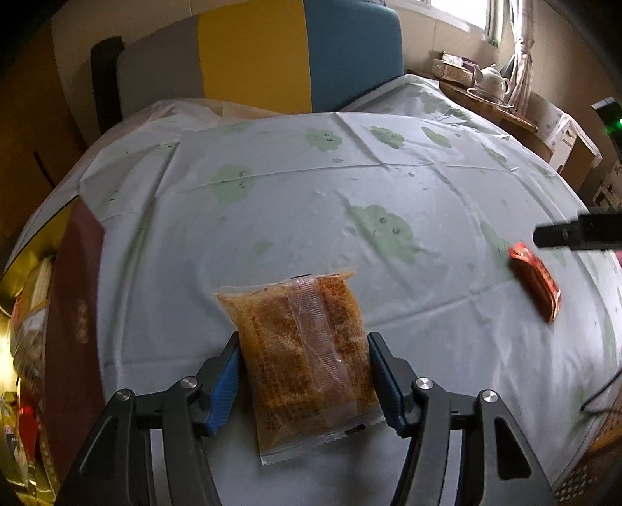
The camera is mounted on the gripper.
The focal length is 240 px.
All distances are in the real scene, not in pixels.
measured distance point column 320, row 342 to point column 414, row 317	71 millimetres
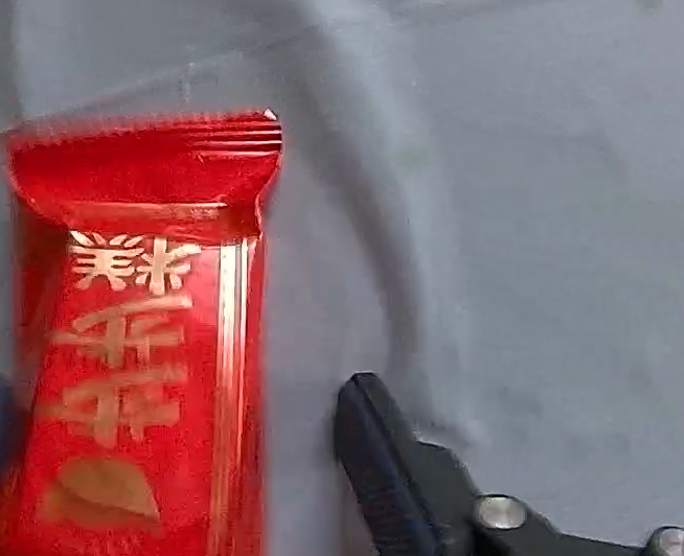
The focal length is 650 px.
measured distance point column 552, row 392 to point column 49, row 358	96 millimetres
